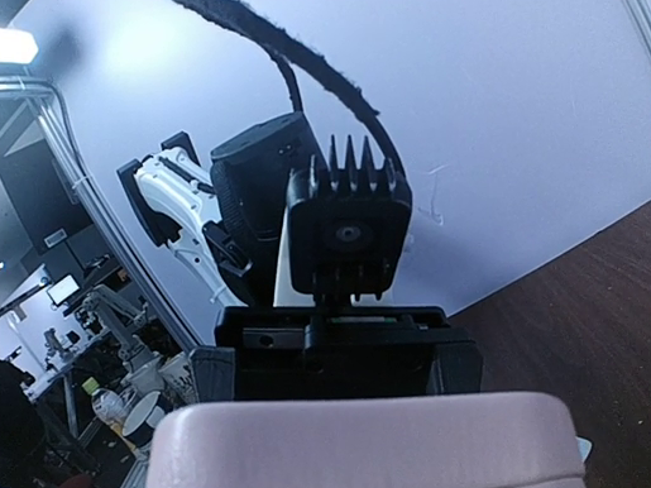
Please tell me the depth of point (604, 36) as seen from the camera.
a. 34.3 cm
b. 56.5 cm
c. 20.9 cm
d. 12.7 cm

b

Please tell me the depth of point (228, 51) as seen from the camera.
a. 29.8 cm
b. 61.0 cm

b

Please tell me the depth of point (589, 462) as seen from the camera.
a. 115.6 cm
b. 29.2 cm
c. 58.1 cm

b

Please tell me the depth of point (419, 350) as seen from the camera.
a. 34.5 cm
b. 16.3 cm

b

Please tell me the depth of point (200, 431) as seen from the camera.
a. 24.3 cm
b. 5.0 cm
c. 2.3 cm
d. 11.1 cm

b

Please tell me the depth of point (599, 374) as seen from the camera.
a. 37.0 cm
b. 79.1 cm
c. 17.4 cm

a

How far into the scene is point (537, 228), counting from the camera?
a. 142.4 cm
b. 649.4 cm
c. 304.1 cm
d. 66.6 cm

d

